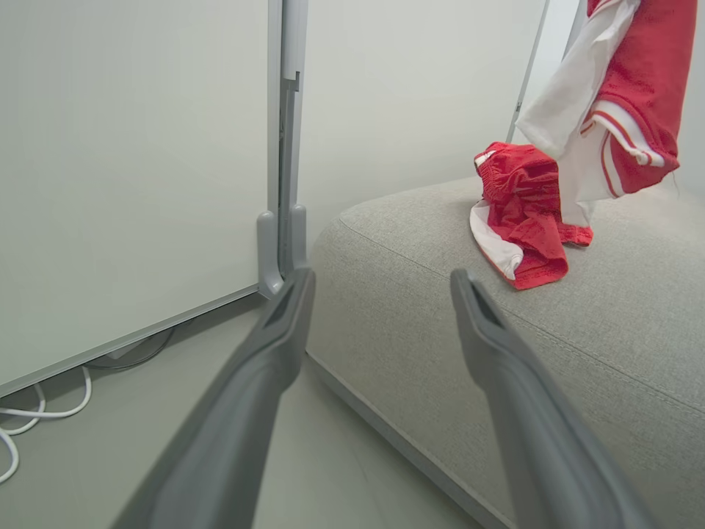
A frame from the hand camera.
Operator: Find the depth of the red white-striped garment at (640, 88). Give it in metres.
Robot: It's 0.224 m away.
Operator: Determine the distance from the red white-striped garment at (640, 88) to the seat at (622, 353). Give it in metres.
Robot: About 0.211 m apart.
Operator: Where along the depth axis is the seat at (622, 353), counting from the camera? Give it in metres.
Robot: Estimated at 0.281 m.
Operator: What's the depth of the surface at (468, 70) in this frame? Give it in metres.
Robot: Approximately 1.006 m.
Operator: How far away does the surface at (214, 37) sit from the point where this was shot? Give it in metres.
Robot: That's 0.531 m.
